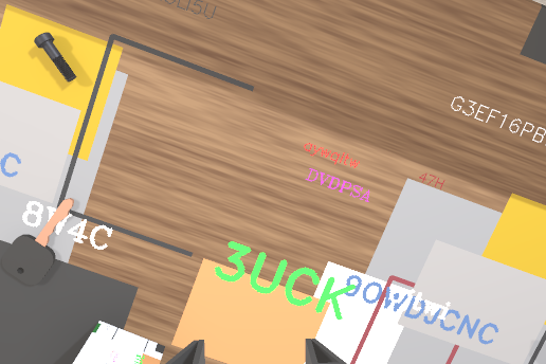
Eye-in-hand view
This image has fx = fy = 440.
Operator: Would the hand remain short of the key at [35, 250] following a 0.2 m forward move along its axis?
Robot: no
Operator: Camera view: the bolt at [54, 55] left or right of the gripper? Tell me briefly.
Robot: left
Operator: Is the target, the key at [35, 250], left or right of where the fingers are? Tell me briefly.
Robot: Confirmed: left.
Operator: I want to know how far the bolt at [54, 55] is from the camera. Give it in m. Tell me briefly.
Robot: I'd estimate 0.230 m.
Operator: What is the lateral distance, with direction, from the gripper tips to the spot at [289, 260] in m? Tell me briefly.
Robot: It's 0.021 m right.
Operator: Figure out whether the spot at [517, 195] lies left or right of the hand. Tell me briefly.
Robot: Right for the spot at [517, 195].
